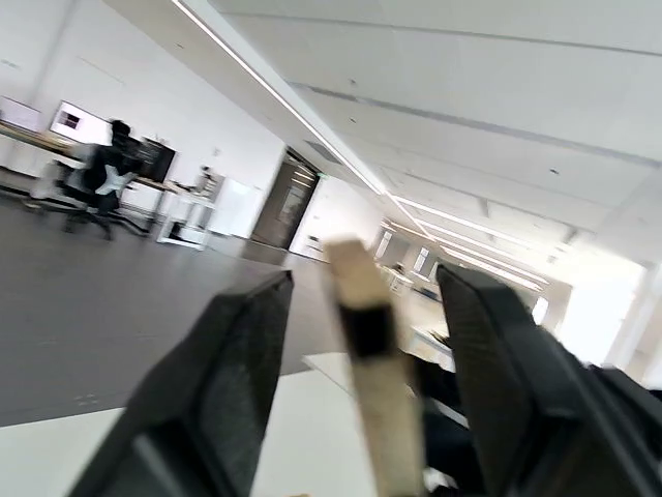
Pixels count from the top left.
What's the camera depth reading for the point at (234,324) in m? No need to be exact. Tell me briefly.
Roughly 0.06 meters from the viewpoint.
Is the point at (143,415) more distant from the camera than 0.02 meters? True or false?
True
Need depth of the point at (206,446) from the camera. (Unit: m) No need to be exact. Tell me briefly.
0.05 meters or so.
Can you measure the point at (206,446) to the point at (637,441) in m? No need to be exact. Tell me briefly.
About 0.07 meters.
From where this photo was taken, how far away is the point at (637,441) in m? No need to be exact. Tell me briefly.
Close to 0.05 meters.
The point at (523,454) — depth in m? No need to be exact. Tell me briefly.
0.06 meters from the camera.
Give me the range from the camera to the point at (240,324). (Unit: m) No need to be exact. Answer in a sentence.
It's about 0.06 meters away.
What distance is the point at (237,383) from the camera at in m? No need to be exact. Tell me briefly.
0.06 meters, roughly.
